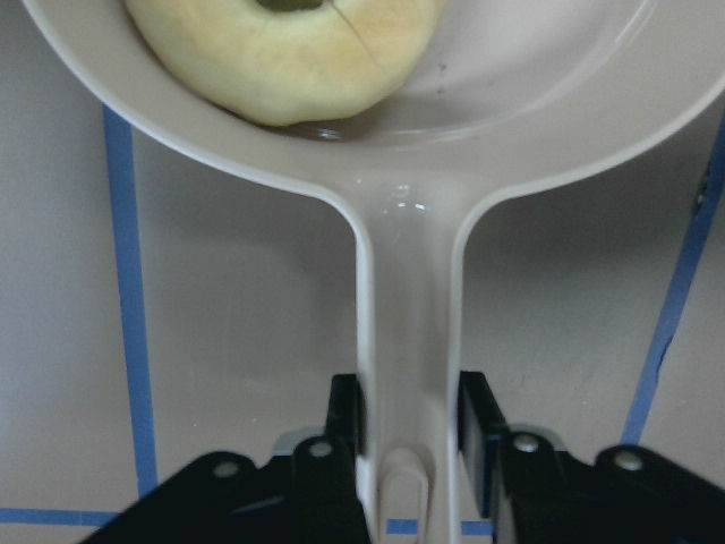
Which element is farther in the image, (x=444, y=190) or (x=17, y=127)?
(x=17, y=127)

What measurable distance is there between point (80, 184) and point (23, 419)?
4.68 inches

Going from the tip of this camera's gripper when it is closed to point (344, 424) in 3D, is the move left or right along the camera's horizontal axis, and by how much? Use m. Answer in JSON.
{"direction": "left", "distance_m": 0.018}

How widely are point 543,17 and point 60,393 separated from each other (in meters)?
0.257

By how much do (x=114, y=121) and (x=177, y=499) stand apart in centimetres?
15.8

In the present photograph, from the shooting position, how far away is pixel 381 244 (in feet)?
0.541

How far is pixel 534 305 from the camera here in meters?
0.238

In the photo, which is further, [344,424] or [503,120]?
[503,120]

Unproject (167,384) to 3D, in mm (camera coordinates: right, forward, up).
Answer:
(-93, 242, -52)

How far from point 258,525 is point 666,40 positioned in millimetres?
192

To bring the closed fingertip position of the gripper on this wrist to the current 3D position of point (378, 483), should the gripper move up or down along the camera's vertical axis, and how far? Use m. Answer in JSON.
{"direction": "down", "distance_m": 0.028}

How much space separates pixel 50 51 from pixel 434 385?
18.0 centimetres

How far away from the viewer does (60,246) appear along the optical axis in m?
0.216

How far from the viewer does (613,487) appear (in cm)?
10.1

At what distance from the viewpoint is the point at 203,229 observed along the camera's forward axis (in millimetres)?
217

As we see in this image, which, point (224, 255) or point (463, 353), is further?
point (463, 353)

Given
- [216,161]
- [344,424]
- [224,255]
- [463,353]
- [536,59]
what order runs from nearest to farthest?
1. [344,424]
2. [216,161]
3. [536,59]
4. [224,255]
5. [463,353]

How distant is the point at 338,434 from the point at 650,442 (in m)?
0.220

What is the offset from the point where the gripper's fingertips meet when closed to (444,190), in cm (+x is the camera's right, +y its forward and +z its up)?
(1.1, 0.2, 6.3)

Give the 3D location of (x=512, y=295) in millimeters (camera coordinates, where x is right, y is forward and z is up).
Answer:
(63, 235, -11)

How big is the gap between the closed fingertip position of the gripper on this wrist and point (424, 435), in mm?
19

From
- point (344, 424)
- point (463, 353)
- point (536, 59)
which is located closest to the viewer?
point (344, 424)

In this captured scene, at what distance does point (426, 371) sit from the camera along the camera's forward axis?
0.554 feet

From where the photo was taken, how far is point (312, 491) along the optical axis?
0.299 ft

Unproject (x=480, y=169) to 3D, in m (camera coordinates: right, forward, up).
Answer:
(0.035, 0.168, 0.032)

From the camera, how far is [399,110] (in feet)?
0.662

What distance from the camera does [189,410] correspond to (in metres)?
0.247
